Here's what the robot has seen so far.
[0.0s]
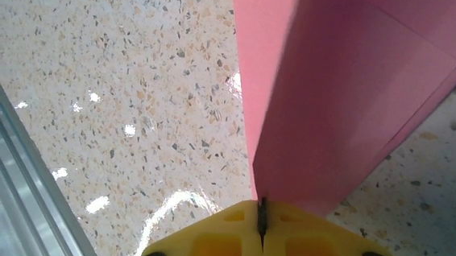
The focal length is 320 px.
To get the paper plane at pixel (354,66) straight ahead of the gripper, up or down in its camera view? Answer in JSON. {"result": "up"}
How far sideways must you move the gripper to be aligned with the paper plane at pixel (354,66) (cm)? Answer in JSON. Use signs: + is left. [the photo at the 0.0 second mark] {"left_cm": -2.6}
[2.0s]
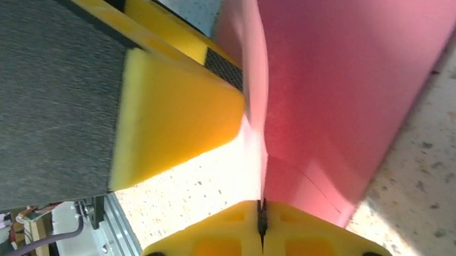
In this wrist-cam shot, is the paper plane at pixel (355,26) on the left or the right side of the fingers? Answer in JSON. {"result": "right"}
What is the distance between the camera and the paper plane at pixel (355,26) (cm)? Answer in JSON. {"result_cm": 9.4}
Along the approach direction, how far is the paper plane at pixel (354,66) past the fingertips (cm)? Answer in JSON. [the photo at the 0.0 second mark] {"result_cm": 1.7}
